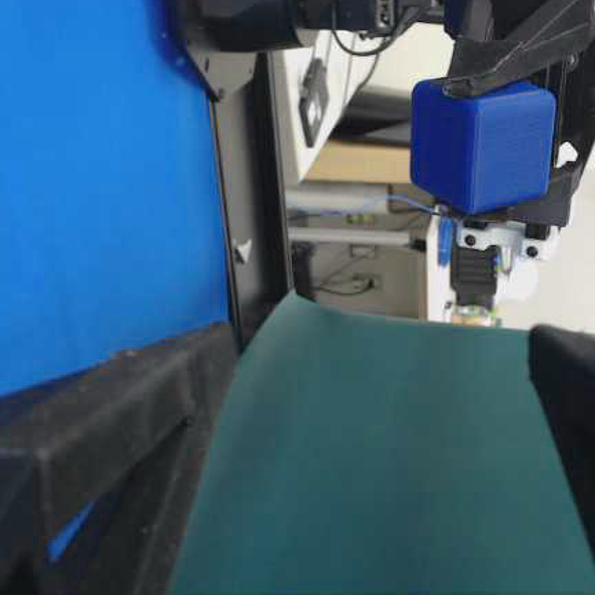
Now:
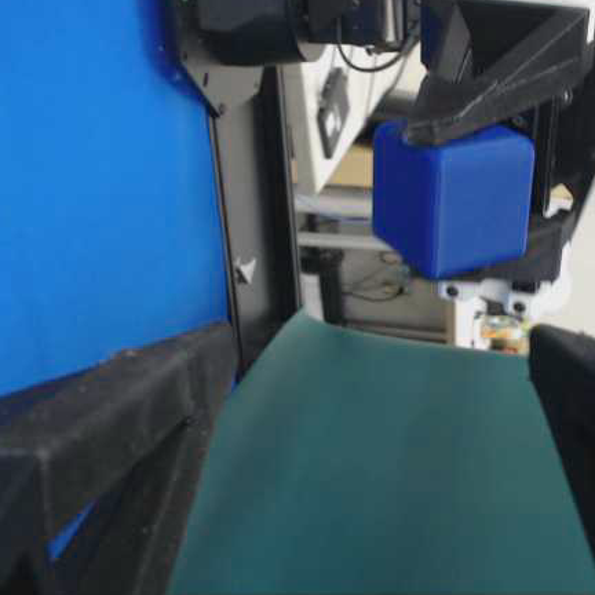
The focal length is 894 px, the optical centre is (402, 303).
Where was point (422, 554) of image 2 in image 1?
[424, 511]
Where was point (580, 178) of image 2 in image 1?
[582, 136]
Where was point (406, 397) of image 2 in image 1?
[399, 370]
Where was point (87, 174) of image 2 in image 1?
[102, 154]
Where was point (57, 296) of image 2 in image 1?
[78, 270]
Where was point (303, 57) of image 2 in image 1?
[300, 42]
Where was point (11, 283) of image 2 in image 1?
[39, 256]
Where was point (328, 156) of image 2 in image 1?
[310, 145]
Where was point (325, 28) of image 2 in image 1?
[321, 14]
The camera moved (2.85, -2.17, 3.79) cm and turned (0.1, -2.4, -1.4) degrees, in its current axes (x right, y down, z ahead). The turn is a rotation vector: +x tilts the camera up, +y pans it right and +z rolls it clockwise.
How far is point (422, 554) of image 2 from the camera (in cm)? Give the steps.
Match in image 1: (424, 511)
Lens distortion: small
With the camera's turn undone = (424, 511) rotated by (-0.1, 2.4, 1.4) degrees = (456, 514)
Parallax in y = 514 − 554 = -40 px
Pixels from centre = 514 − 303 = 211 px
Depth = (focal length × move down − pixels from centre × move ahead) / parallax = (894 × (-2.17) − 211 × 3.79) / (-40) = (-1939.98 − 799.69) / (-40) = -2739.67 / (-40) = 68.5 cm
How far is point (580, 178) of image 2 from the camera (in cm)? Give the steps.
Match in image 1: (582, 136)
Lens distortion: small
With the camera's turn undone = (582, 136) rotated by (-0.1, 2.4, 1.4) degrees = (625, 141)
Parallax in x = 625 − 580 = 45 px
Pixels from centre = 625 − 402 = 223 px
Depth = (focal length × move right − pixels from centre × move ahead) / parallax = (894 × 2.85 − 223 × 3.79) / 45 = (2547.9 − 845.17) / 45 = 1702.73 / 45 = 37.8 cm
